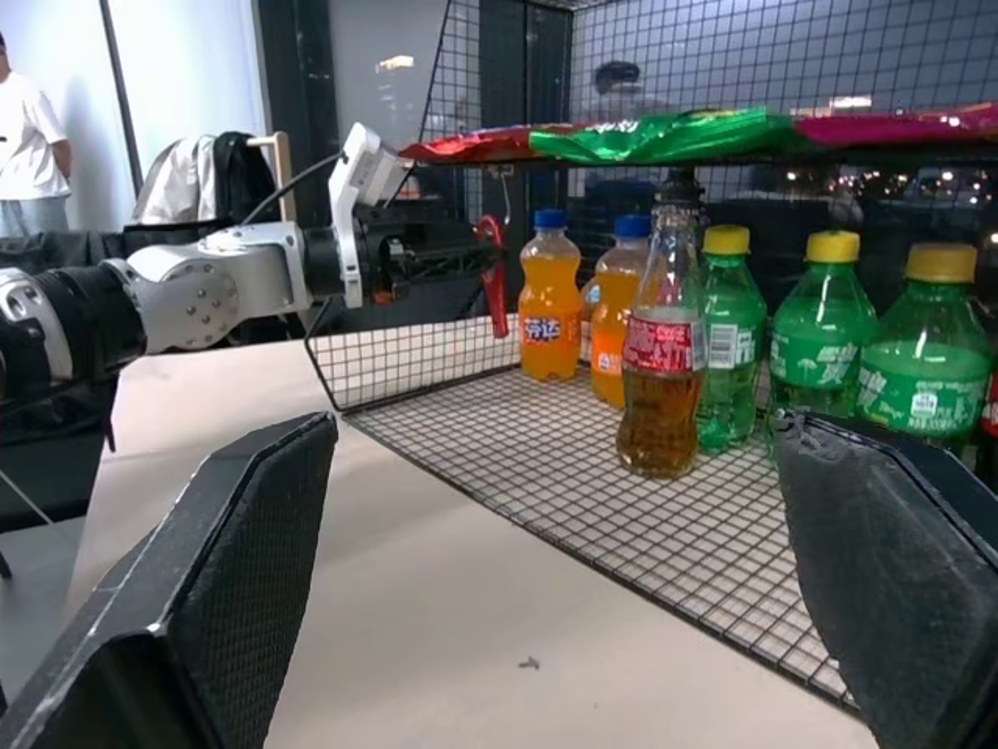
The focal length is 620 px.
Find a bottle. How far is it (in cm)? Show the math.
Position in the image: (736, 308)
Opposite edges: (728, 447), (737, 226)
Span in pixels = sqrt((737 - 728)^2 + (447 - 226)^2) = 221 px
Actual span ≈ 15.4 cm
Distance = focal length * actual span / span in pixels = 620 * 15.4 / 221 = 43.2 cm
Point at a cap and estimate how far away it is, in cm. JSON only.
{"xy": [827, 245], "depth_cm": 36.9}
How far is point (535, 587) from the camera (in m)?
0.309
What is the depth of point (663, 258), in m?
0.391
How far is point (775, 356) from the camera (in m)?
0.395
